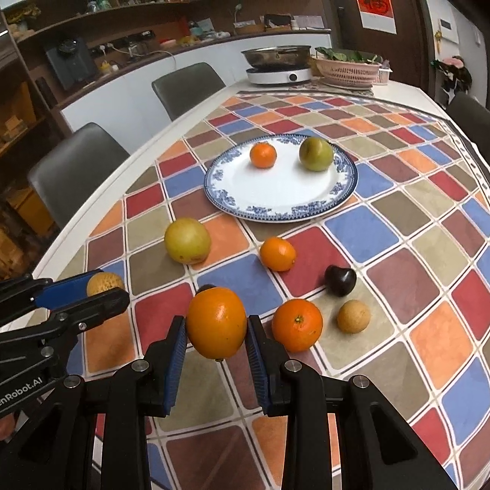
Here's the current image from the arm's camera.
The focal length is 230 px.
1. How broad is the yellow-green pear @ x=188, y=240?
0.048m.
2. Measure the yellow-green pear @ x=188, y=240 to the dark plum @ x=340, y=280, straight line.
0.144m.
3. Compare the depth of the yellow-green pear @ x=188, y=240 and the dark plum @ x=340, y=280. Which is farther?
The yellow-green pear.
